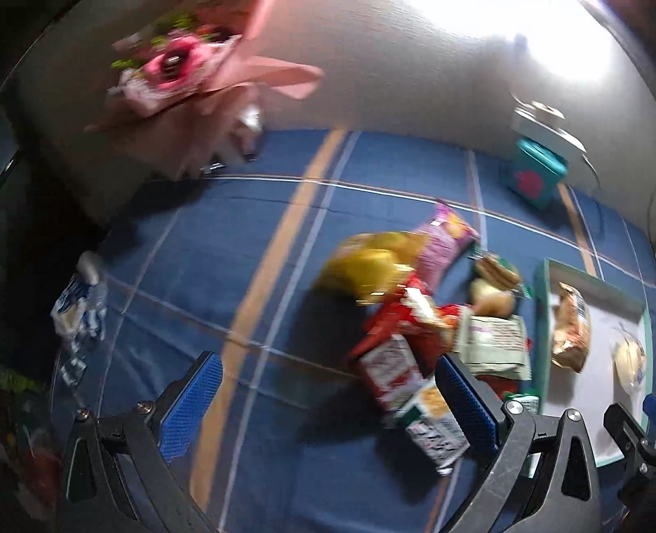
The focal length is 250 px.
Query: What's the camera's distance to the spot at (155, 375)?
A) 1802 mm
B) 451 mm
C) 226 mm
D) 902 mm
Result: C
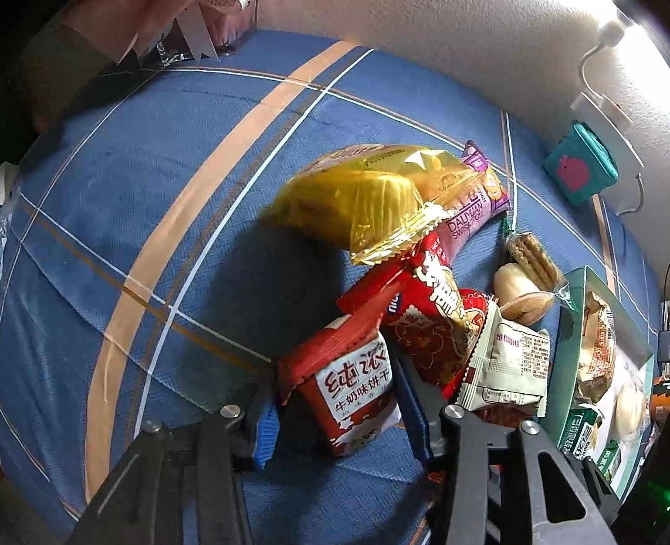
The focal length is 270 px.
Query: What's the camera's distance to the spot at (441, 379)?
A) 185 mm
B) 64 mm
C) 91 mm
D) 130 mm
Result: D
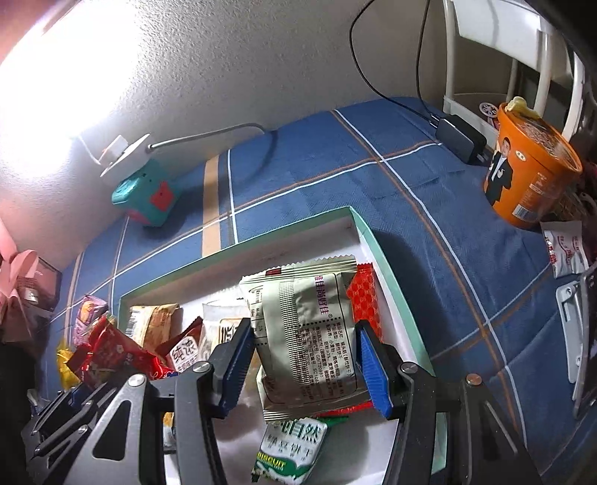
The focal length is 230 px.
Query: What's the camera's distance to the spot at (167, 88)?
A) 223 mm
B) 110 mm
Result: A
